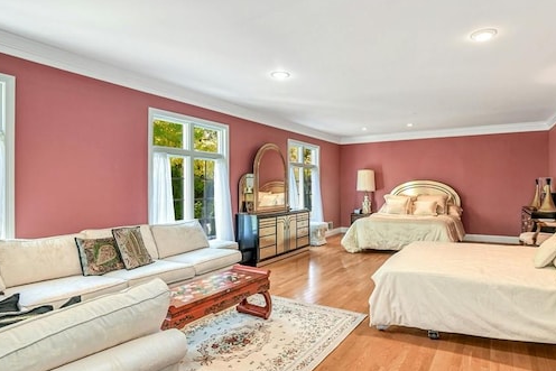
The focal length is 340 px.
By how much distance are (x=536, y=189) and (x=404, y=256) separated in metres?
4.79

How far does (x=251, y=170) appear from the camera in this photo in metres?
5.79

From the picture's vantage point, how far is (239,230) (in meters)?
5.43

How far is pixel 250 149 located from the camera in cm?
577

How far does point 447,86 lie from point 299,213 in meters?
3.29

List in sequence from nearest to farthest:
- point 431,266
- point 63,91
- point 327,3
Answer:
1. point 327,3
2. point 431,266
3. point 63,91

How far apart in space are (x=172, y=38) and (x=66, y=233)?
212 centimetres

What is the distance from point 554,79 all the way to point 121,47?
185 inches

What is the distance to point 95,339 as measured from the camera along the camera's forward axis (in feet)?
3.99

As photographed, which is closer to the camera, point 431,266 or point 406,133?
point 431,266

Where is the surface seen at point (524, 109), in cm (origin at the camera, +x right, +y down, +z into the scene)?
(404, -125, 516)

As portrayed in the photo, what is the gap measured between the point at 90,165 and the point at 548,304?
4.23 m

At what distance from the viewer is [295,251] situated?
242 inches

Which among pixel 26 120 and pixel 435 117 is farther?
pixel 435 117

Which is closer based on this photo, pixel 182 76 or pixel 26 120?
pixel 26 120

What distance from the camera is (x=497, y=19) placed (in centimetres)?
239

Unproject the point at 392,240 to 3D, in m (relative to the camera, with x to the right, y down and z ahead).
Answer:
(2.08, 0.99, 5.90)

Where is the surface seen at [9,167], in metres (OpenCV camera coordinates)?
(-2.26, -0.15, 3.11)

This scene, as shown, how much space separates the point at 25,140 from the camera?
322cm

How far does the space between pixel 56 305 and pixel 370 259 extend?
4404mm

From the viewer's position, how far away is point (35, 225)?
3.28m

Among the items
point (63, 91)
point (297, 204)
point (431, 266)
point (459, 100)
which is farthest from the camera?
point (297, 204)

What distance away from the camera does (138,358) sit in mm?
1231
